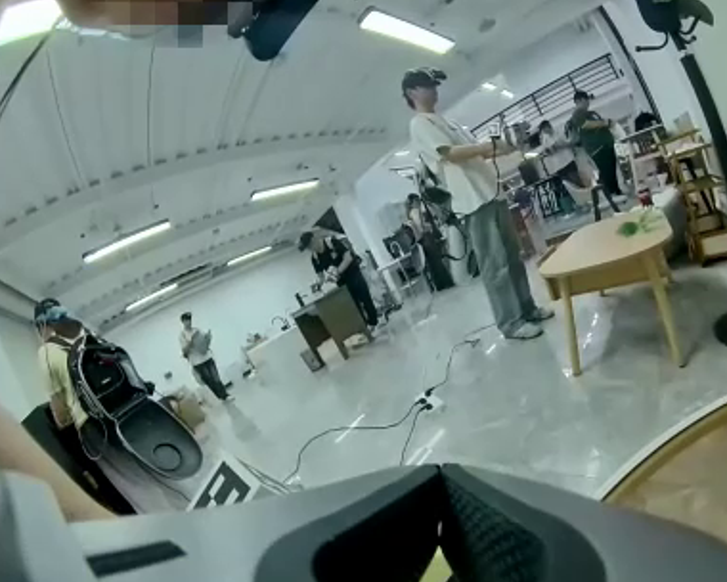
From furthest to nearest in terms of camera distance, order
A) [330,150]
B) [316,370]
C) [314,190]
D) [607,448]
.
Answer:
1. [314,190]
2. [330,150]
3. [316,370]
4. [607,448]

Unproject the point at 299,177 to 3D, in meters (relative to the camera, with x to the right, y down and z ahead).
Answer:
(-1.114, -1.898, 4.921)

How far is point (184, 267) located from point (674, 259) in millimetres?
6469

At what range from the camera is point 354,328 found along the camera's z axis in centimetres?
347.1

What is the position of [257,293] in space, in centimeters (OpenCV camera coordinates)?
(-185.8, 2.9, 518.7)

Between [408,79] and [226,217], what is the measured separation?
13.868 ft

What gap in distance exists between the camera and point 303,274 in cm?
527.0

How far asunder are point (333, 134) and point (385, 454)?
4313 mm

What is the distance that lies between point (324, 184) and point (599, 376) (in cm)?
511.7

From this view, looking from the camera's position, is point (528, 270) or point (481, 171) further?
point (528, 270)

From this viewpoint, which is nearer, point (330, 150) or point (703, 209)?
point (703, 209)

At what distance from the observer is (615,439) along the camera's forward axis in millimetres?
541

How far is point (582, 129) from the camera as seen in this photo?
2826mm

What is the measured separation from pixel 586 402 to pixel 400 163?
4777 millimetres

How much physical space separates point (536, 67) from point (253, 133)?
430.9 centimetres

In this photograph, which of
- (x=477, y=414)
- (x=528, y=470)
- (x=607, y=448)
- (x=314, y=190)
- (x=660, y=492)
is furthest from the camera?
(x=314, y=190)

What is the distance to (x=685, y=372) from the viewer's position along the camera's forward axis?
54.0cm

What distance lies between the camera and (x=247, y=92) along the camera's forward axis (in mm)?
2669

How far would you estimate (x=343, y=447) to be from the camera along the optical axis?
1439mm

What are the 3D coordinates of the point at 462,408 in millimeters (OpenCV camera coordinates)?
(422, 525, 1163)

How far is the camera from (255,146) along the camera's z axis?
359.1cm

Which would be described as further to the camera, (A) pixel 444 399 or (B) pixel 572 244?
(A) pixel 444 399

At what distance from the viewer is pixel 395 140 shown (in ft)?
15.784
